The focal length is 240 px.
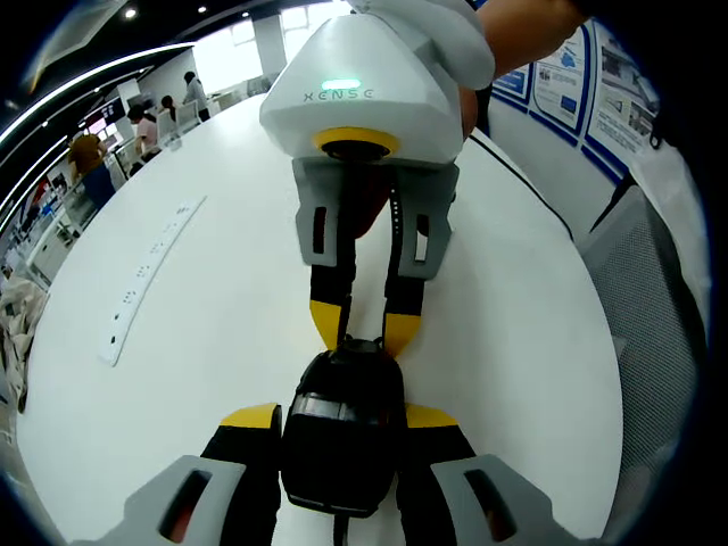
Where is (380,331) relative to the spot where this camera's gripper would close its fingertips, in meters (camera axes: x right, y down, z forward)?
(0.020, -0.025, 0.068)

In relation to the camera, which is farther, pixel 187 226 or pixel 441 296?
pixel 187 226

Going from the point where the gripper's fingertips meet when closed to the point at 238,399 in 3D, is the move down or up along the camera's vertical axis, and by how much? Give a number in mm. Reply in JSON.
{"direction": "down", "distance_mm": 26}

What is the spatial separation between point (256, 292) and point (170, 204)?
331 millimetres

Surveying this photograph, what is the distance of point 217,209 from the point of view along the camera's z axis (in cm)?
30.2

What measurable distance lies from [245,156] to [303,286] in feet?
1.27

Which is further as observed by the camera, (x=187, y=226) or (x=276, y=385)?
(x=187, y=226)

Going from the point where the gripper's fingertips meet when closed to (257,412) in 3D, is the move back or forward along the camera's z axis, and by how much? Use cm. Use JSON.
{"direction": "back", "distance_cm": 2.5}

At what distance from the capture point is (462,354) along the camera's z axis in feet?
0.55

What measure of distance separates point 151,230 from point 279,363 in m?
0.35

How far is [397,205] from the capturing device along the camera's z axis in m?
0.12

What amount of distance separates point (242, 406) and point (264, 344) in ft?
0.18

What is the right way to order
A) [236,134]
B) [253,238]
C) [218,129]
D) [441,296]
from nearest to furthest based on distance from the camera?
1. [441,296]
2. [253,238]
3. [236,134]
4. [218,129]

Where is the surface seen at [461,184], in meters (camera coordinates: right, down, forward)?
(0.164, -0.151, 0.303)

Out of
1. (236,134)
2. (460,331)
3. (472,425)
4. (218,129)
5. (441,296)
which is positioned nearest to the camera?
(472,425)

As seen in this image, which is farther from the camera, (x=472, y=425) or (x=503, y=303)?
(x=503, y=303)

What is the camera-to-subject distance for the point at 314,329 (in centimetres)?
18.8

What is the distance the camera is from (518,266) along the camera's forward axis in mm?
212

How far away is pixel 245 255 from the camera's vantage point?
241 mm

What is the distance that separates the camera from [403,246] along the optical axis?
12.9 cm

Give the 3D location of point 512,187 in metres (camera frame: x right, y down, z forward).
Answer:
(0.271, -0.168, 0.308)

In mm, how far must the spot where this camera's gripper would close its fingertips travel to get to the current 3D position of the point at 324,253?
86

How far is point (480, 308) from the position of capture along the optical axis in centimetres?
18.8

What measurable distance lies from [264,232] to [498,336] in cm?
26.1

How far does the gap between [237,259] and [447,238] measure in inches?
8.22

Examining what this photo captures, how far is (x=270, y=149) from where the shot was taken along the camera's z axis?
0.42 meters

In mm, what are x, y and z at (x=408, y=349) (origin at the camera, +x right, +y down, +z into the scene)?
(44, 46, 173)
